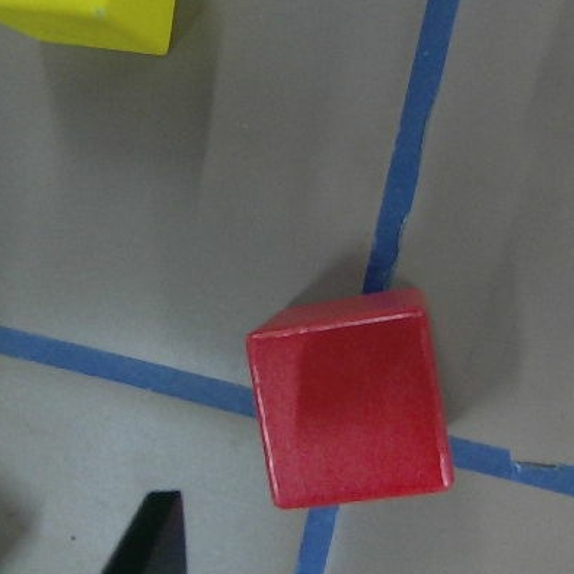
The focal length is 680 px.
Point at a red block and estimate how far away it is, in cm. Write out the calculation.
Pixel: (343, 370)
Edge pixels: (258, 417), (438, 387)
Size in the image = sqrt((438 - 258)^2 + (417 - 387)^2) = 182 px
True size: about 4.7 cm
Distance from the camera = focal length * true size / size in the image = 680 * 4.7 / 182 = 17.6 cm
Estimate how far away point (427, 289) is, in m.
0.219
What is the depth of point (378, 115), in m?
0.217
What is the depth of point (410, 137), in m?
0.216
